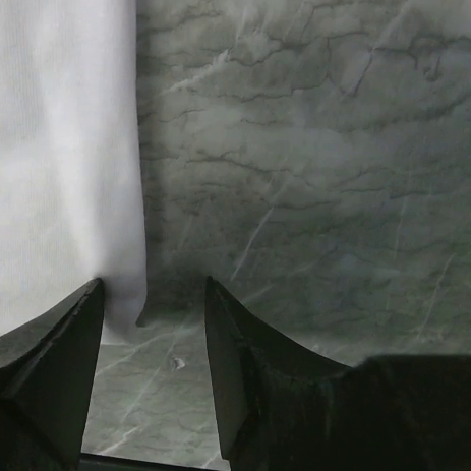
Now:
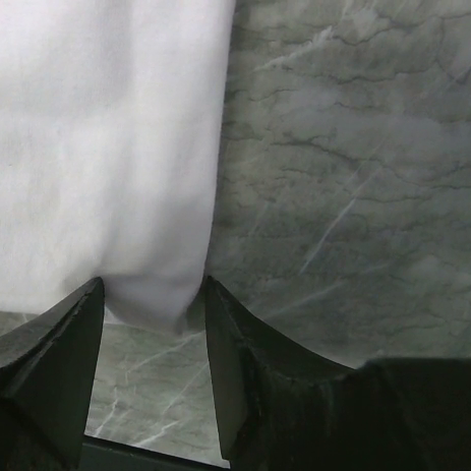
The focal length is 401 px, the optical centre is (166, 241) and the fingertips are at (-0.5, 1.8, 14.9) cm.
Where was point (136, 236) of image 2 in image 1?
[74, 257]
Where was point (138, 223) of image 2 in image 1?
[74, 245]
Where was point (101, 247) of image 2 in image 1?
[41, 270]
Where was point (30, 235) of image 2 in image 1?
out of view
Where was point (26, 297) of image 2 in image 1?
out of view
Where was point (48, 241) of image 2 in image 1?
out of view
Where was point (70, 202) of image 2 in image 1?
[4, 230]
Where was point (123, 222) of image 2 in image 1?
[59, 244]
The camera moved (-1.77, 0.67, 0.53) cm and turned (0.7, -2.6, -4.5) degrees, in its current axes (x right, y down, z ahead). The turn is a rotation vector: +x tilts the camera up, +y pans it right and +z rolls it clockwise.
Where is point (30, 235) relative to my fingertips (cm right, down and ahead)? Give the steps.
Same point in image 1: out of view, so can't triangulate
Estimated depth ~ 13.8 cm
Right of the camera = (x - centre x) * depth / focal length = (30 - 166) * 13.8 / 401 = -4.7 cm
Down from the camera = (y - centre y) * depth / focal length = (235 - 241) * 13.8 / 401 = -0.2 cm
From the fingertips = (right, down, depth) - fingertips = (-4.7, -0.2, 13.8) - (-0.5, 1.8, 14.9) = (-4.2, -2.0, -1.1) cm
Is that point where the fingertips would close? no
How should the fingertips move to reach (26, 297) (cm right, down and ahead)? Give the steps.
Same point in image 1: out of view, so can't triangulate
Estimated depth ~ 15.1 cm
Right of the camera = (x - centre x) * depth / focal length = (26 - 166) * 15.1 / 401 = -5.3 cm
Down from the camera = (y - centre y) * depth / focal length = (297 - 241) * 15.1 / 401 = 2.1 cm
From the fingertips = (right, down, depth) - fingertips = (-5.3, 2.1, 15.1) - (-0.5, 1.8, 14.9) = (-4.8, 0.3, 0.2) cm
Is that point where the fingertips would close? maybe
